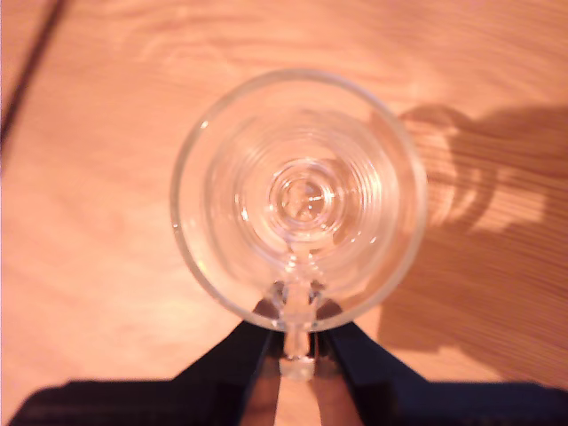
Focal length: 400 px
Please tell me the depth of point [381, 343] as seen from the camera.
210 mm
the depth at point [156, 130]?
231 mm
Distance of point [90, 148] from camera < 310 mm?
Yes
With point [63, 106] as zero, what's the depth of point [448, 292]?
-36 mm
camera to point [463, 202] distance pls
204 mm
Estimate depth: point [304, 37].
218 mm
